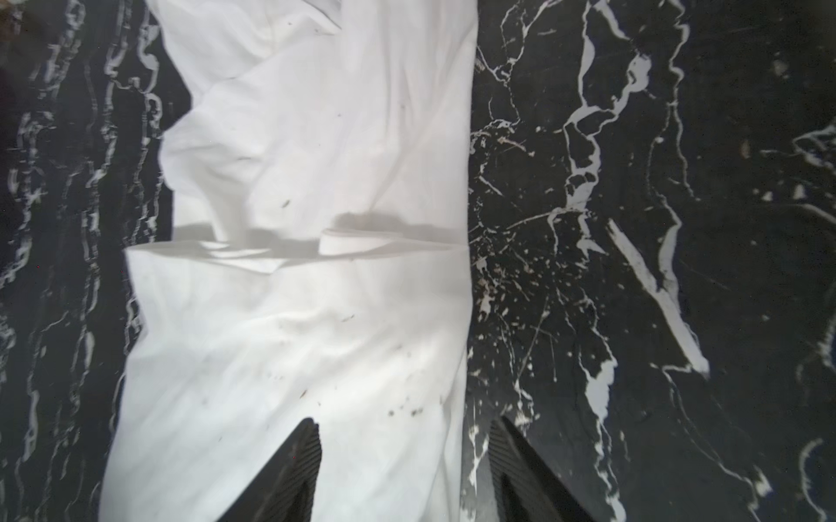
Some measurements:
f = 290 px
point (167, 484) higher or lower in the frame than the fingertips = lower
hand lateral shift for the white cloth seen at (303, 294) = left: 59mm
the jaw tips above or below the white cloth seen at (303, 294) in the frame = below
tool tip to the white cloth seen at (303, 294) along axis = 78mm
